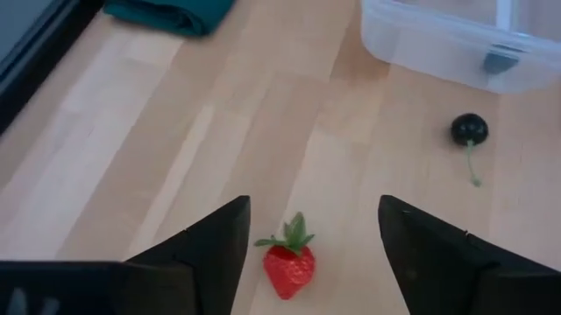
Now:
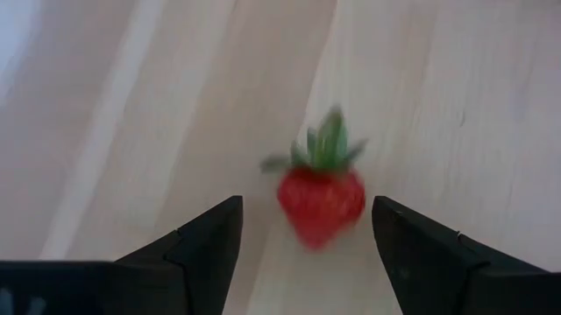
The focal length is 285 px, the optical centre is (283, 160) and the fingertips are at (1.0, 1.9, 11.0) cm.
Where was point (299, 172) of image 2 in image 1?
[276, 249]
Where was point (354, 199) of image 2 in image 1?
[306, 268]
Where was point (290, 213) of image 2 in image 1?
[270, 276]
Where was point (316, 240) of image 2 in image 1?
[286, 293]
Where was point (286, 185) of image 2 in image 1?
[268, 257]
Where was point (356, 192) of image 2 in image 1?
[307, 264]
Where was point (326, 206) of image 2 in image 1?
[290, 271]
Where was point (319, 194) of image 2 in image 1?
[288, 264]
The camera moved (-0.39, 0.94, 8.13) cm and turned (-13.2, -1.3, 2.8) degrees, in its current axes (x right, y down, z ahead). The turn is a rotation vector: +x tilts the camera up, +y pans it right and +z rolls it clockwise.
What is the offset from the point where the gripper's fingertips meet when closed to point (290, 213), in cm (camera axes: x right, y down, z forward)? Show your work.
Match in image 1: (270, 276)
Lens distortion: small
Corrected for the turn = (270, 276) rotated by (13.2, 1.3, -2.8) degrees = (281, 205)
Shift in x = 281 - 290 = -9 px, too small to triangulate
Depth ~ 11.1 cm
Right of the camera = (x - centre x) * depth / focal length = (290 - 283) * 11.1 / 285 = 0.3 cm
Down from the camera = (y - centre y) * depth / focal length = (213 - 160) * 11.1 / 285 = 2.1 cm
From the fingertips = (right, down, depth) - fingertips = (0.3, 2.1, 11.1) - (1.0, 1.9, 11.0) = (-0.7, 0.2, 0.1) cm
Is that point where the fingertips would close? yes
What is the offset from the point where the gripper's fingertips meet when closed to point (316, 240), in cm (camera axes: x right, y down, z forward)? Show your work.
Match in image 1: (286, 293)
Lens distortion: small, but the point shifts too little to triangulate reliably
Depth ~ 11.5 cm
Right of the camera = (x - centre x) * depth / focal length = (316 - 283) * 11.5 / 285 = 1.3 cm
Down from the camera = (y - centre y) * depth / focal length = (240 - 160) * 11.5 / 285 = 3.2 cm
From the fingertips = (right, down, depth) - fingertips = (1.3, 3.2, 11.5) - (1.0, 1.9, 11.0) = (0.3, 1.3, 0.5) cm
Is that point where the fingertips would close? maybe
